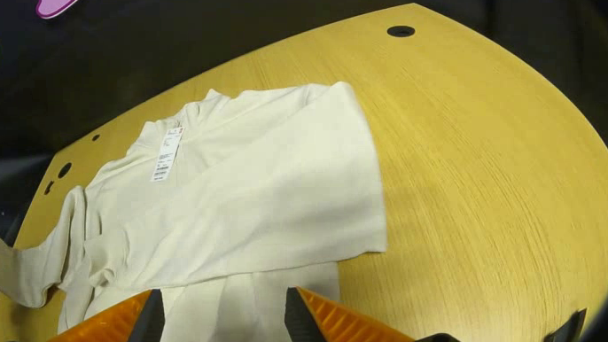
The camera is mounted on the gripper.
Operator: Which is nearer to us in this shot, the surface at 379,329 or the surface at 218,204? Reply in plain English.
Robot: The nearer to the camera, of the surface at 379,329 and the surface at 218,204, is the surface at 379,329.
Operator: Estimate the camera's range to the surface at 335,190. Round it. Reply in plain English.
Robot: The surface at 335,190 sits 28 centimetres from the camera.
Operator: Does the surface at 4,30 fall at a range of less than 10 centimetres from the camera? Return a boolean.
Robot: False
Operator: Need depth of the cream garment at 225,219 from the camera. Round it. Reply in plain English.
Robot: The depth of the cream garment at 225,219 is 29 centimetres.
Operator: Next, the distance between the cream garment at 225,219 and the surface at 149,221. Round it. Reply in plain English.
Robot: Straight-line distance, the cream garment at 225,219 to the surface at 149,221: 12 centimetres.
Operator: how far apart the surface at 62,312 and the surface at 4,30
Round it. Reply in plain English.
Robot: The distance of the surface at 62,312 from the surface at 4,30 is about 57 centimetres.
